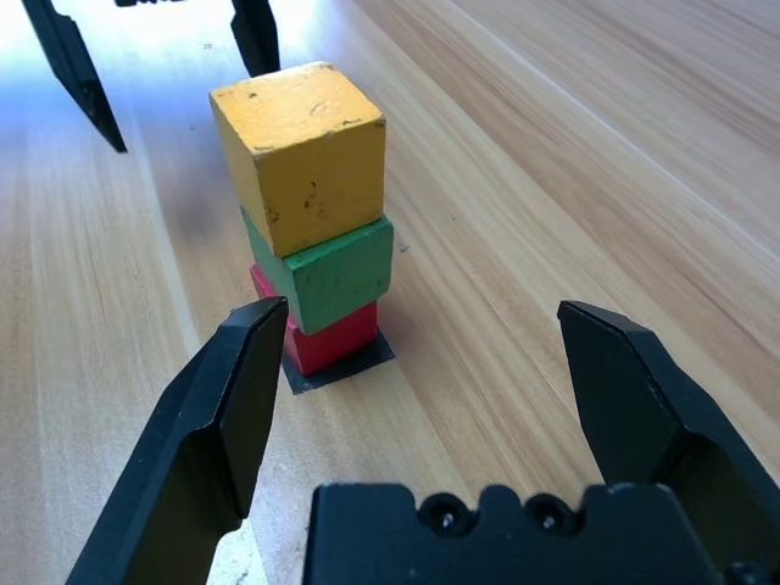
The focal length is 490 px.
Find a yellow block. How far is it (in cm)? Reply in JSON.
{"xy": [301, 133], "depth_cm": 13.7}
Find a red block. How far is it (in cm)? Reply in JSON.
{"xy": [312, 352], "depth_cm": 20.9}
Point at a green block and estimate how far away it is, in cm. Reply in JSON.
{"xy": [334, 277], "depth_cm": 17.6}
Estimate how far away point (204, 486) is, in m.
0.082
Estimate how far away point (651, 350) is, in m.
0.097
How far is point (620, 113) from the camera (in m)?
0.359
